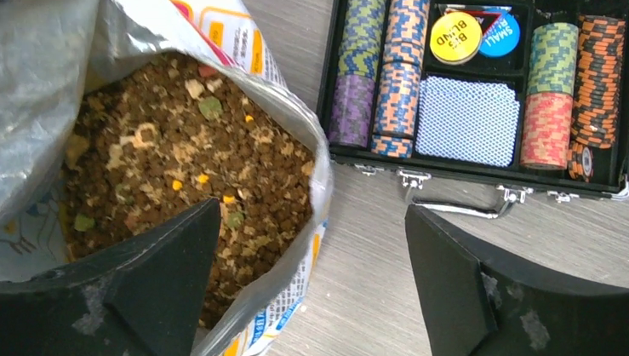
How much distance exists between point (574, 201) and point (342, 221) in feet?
0.780

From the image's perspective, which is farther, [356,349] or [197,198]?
[356,349]

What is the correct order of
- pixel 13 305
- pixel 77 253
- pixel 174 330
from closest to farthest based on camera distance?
pixel 13 305 < pixel 174 330 < pixel 77 253

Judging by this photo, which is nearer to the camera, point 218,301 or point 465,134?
point 218,301

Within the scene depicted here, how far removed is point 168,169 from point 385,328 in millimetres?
264

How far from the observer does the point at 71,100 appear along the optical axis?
199mm

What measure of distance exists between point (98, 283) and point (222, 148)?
18.9 cm

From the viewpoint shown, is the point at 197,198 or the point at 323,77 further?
the point at 323,77

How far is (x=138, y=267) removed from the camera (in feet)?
0.282

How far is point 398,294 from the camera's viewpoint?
0.378 meters

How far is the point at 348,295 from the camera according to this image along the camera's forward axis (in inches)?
15.02

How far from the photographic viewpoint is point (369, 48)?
0.353m

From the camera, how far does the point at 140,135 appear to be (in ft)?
0.837

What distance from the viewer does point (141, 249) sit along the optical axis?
3.74 inches

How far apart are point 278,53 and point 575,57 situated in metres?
0.297

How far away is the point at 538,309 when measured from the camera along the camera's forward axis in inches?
2.44

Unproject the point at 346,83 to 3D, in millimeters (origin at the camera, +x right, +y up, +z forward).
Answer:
(31, 90, 351)

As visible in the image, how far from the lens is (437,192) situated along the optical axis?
380mm

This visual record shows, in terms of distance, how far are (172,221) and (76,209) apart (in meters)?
0.198

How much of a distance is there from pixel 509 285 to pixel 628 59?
1.326 ft

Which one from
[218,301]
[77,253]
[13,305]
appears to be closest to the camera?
[13,305]

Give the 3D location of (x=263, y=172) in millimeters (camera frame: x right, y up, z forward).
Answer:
(-36, 4, 261)

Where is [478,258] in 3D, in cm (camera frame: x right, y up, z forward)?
(4.0, -1.9, 8.9)
